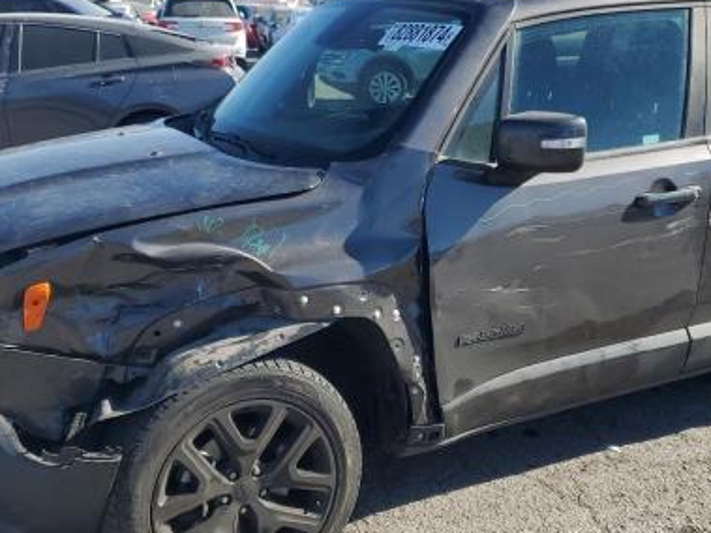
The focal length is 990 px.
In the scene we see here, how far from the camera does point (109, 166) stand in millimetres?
3518

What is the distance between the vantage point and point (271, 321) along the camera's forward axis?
3041mm

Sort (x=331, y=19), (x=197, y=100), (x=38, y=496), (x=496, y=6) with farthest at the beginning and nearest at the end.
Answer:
(x=197, y=100) → (x=331, y=19) → (x=496, y=6) → (x=38, y=496)

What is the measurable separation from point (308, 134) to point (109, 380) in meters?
1.20

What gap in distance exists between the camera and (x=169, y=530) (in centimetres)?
305

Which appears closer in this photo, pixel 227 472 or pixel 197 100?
pixel 227 472

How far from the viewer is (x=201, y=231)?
3012 millimetres

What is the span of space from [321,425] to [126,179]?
105 centimetres

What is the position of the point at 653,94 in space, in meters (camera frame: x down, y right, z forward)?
(-0.65, 1.13, 3.68)

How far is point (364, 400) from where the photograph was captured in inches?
136

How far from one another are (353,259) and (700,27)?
176cm

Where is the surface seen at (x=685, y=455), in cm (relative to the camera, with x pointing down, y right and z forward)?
(79, 139, 410)

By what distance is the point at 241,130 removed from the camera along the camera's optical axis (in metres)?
3.87

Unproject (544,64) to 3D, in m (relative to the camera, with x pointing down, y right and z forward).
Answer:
(-0.72, 0.68, 3.49)

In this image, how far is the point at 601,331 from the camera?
360 cm

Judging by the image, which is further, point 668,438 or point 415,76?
point 668,438

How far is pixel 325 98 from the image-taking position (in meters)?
3.81

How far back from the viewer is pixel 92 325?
2.91 meters

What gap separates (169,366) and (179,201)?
54 centimetres

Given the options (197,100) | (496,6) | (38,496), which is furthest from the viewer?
(197,100)

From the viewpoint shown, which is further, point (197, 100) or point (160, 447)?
point (197, 100)

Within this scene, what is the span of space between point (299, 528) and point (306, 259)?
2.86ft

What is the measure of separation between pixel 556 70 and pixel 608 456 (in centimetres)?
164
